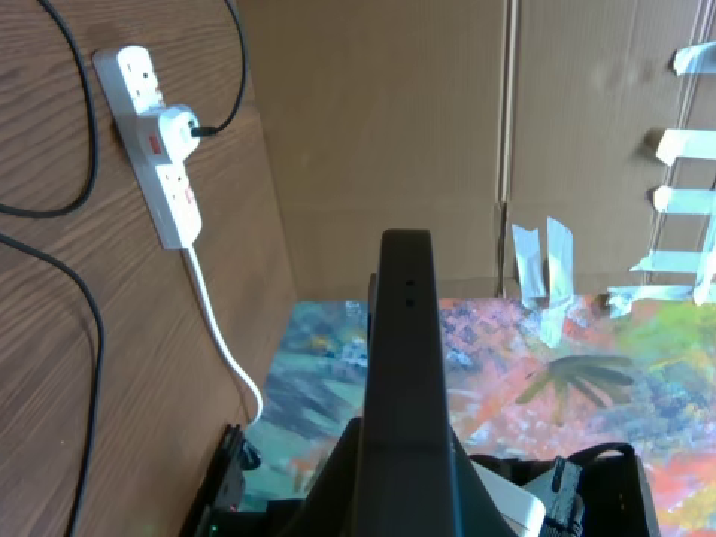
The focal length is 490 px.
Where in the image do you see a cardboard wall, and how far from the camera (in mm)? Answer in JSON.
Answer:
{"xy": [378, 136], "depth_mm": 887}

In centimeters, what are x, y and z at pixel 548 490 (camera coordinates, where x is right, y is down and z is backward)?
(10.2, 11.9, -24.9)

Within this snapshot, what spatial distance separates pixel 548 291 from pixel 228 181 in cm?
68.2

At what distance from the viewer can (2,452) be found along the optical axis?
1.178ft

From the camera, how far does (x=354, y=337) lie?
1.166 metres

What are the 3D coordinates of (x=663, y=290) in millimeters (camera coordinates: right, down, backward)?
(658, 47, -981)

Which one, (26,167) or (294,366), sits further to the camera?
(294,366)

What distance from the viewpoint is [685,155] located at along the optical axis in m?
0.829

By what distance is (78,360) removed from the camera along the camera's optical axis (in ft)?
1.411

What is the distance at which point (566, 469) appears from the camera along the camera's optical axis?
0.259 m

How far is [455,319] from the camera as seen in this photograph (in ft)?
3.561

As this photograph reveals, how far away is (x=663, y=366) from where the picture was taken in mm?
1090

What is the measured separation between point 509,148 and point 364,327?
0.525 meters

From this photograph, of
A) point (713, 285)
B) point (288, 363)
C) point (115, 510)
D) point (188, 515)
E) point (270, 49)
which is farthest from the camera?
point (288, 363)

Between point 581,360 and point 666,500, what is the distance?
0.641m

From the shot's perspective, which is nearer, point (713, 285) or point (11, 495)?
point (11, 495)

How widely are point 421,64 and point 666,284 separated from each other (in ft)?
2.257

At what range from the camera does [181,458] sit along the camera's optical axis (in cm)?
58.4
